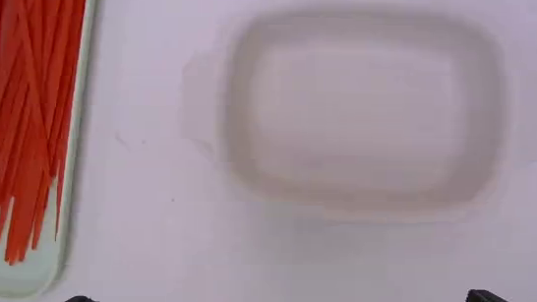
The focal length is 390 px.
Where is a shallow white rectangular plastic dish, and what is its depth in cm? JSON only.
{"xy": [364, 105], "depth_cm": 28.8}
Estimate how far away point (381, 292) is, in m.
0.28
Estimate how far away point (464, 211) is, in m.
0.25
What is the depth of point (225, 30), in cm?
29.7
